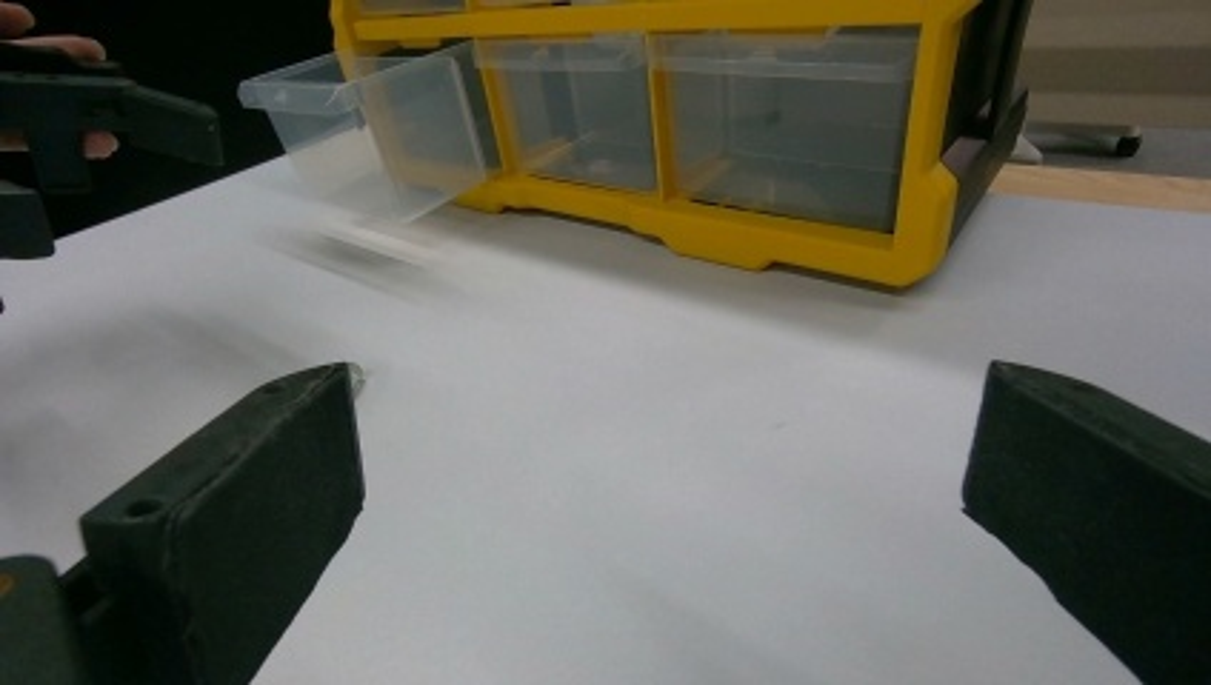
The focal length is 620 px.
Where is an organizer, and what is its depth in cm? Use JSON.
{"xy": [781, 132], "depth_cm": 27.4}
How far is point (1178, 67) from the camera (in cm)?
95.3
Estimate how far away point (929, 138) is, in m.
0.227
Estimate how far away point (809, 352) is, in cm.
24.6
